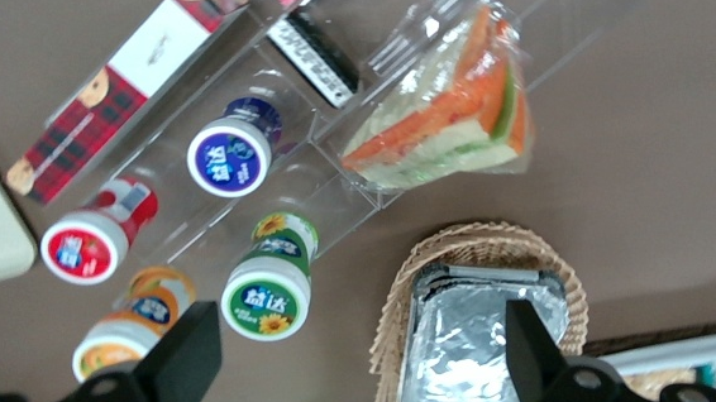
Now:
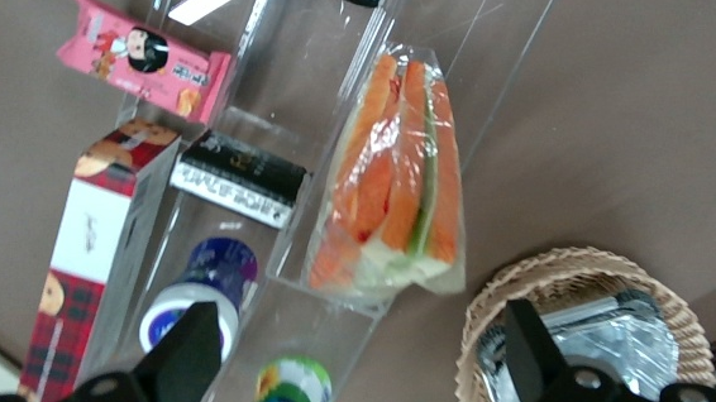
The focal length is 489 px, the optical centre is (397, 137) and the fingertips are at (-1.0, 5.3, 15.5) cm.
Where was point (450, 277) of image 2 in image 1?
[513, 166]
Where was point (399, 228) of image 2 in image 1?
[488, 119]
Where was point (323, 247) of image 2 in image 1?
[404, 120]
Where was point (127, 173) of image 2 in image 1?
[216, 12]
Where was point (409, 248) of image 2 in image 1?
[492, 134]
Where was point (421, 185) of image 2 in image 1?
[502, 103]
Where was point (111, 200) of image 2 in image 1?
[193, 28]
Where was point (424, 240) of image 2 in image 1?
[508, 133]
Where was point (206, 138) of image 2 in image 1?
[300, 11]
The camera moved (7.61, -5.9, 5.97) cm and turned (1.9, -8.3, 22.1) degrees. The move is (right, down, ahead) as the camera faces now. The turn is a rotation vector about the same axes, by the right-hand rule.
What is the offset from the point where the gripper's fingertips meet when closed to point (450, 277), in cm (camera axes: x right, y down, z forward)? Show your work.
Match in image 1: (513, 166)
Lens distortion: small
With the camera's turn undone = (513, 166) rotated by (-1.9, 8.3, -22.1) degrees = (595, 122)
Disparity in y = 122 - 277 = -155 px
Pixels from centre = 122 - 137 = -15 px
Depth = (focal length * move down - pixels from centre * move ahead) / disparity = (489 * (-5.9) - (-15) * 5.97) / (-155) = (-2885.1 - (-89.55)) / (-155) = -2795.55 / (-155) = 18.0 cm
Right of the camera = (x - centre x) * depth / focal length = (450 - 397) * 18.0 / 489 = 2.0 cm
Down from the camera = (y - centre y) * depth / focal length = (277 - 137) * 18.0 / 489 = 5.2 cm
Offset = (right, down, depth) - fingertips = (2.0, 5.2, 18.0) - (-1.0, 5.3, 15.5) = (3.0, -0.1, 2.5) cm
Between the fingers? no
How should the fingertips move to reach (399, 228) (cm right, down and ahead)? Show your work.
Match in image 1: (488, 119)
Lens distortion: small
With the camera's turn undone = (488, 119) rotated by (-1.9, 8.3, -22.1) degrees = (551, 87)
Disparity in x = 551 - 399 = 152 px
Pixels from centre = 551 - 397 = 154 px
Depth = (focal length * move right - pixels from centre * move ahead) / disparity = (489 * 7.61 - 154 * 5.97) / 152 = (3721.29 - 919.38) / 152 = 2801.91 / 152 = 18.4 cm
Right of the camera = (x - centre x) * depth / focal length = (399 - 397) * 18.4 / 489 = 0.1 cm
Down from the camera = (y - centre y) * depth / focal length = (228 - 137) * 18.4 / 489 = 3.4 cm
Offset = (right, down, depth) - fingertips = (0.1, 3.4, 18.4) - (-1.0, 5.3, 15.5) = (1.1, -1.9, 2.9) cm
Between the fingers? no
